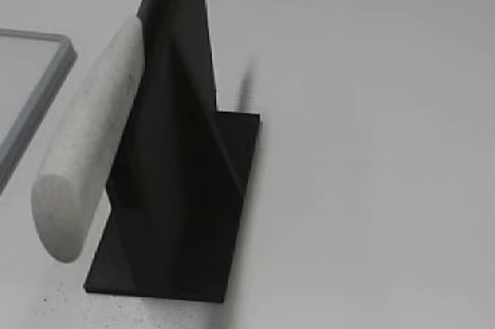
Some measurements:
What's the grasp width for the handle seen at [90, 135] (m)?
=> Roughly 0.025 m.
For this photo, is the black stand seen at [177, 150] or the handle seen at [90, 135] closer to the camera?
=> The handle.
